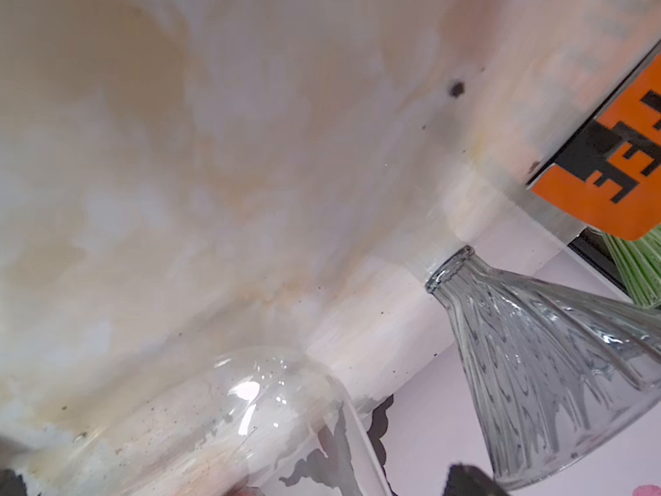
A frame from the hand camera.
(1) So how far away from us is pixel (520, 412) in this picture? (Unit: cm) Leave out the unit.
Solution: 20.4
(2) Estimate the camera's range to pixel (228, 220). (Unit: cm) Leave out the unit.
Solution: 8.0
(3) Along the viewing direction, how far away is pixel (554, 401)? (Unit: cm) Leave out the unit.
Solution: 19.5
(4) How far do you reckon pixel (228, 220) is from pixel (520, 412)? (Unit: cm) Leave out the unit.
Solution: 17.0
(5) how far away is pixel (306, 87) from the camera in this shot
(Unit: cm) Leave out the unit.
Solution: 6.9
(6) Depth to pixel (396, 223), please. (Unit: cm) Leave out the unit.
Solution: 14.8
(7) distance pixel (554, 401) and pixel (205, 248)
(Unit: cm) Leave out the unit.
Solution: 16.6
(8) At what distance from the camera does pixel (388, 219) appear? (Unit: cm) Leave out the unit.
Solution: 13.9
